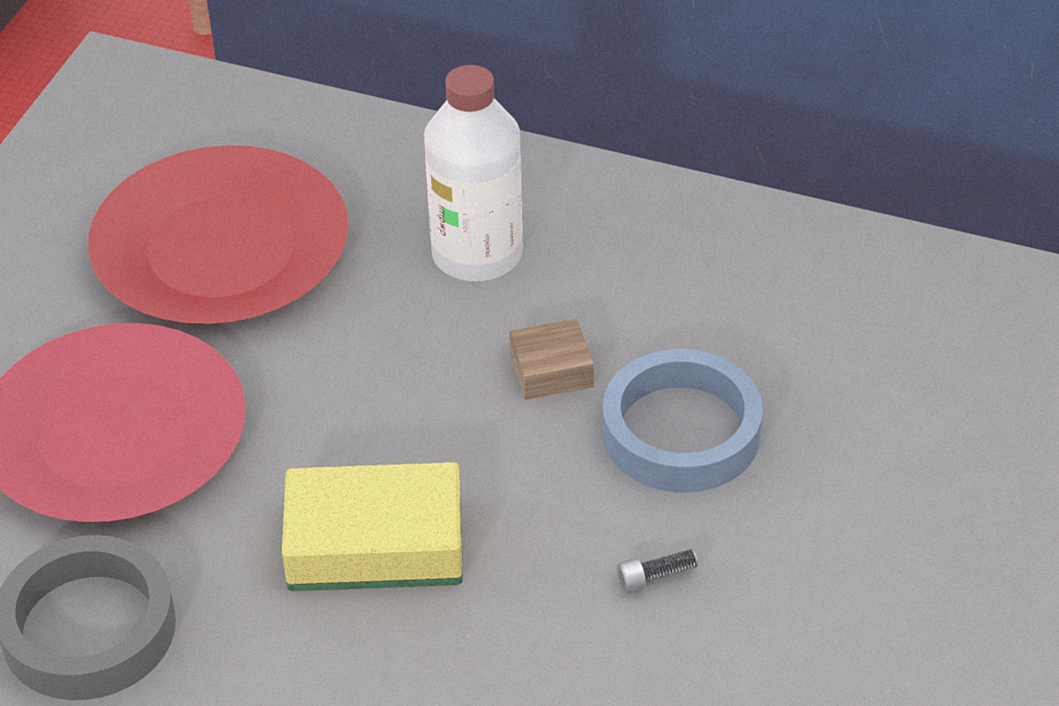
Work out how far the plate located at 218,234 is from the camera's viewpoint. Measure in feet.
That's 5.1 ft.
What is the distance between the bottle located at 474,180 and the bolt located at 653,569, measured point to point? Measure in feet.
I'd say 0.9 ft.
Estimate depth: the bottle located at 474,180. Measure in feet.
4.8 ft from the camera.
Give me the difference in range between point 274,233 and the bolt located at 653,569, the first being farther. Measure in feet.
By about 0.7 ft.
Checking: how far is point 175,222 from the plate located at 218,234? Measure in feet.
The distance is about 0.1 ft.
